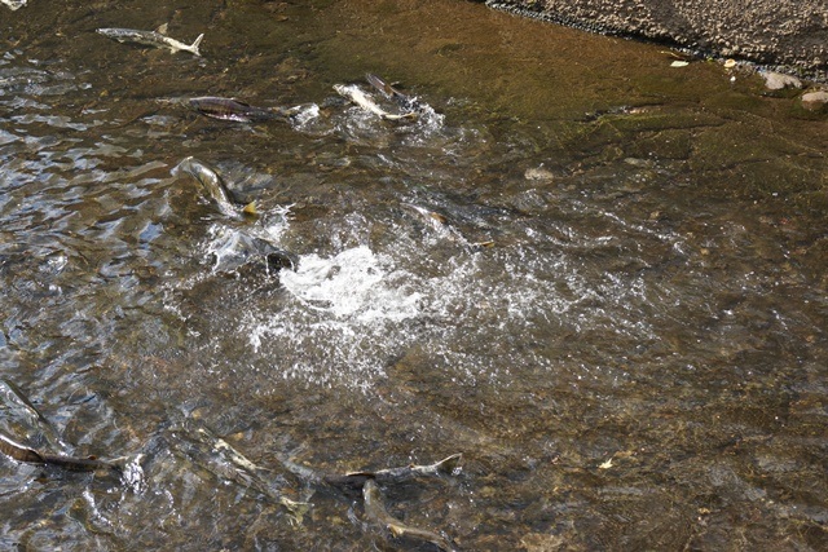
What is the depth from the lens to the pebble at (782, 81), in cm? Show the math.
Opposite edges: (764, 81), (801, 81)
True size parallel to the image plane ≈ 33.9 cm
Apparent size = 801 − 764 = 37 px
Focal length ≈ 810 px
Distance = focal length × true size ÷ apparent size = 810 × 33.9 ÷ 37 = 742.1 cm
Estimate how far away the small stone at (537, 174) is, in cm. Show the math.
Opposite edges: (524, 174), (554, 175)
True size parallel to the image plane ≈ 23.8 cm
Apparent size = √((554 − 524)² + (175 − 174)²) = 30 px
Distance = focal length × true size ÷ apparent size = 810 × 23.8 ÷ 30 = 642.6 cm
